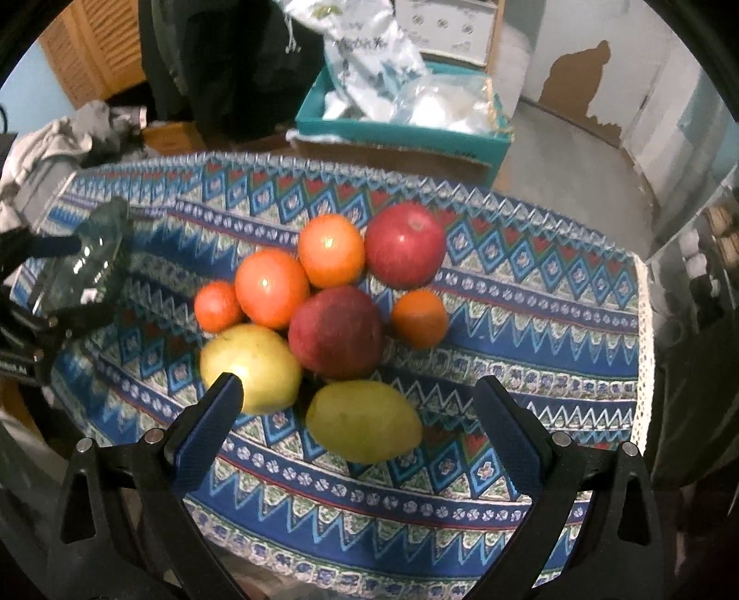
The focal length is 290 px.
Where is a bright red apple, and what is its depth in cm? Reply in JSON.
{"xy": [407, 245], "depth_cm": 20.8}
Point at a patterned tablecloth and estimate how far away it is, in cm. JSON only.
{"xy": [531, 351], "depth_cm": 22.8}
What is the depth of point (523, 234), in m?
0.257
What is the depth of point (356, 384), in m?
0.181
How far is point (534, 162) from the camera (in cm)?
82.6
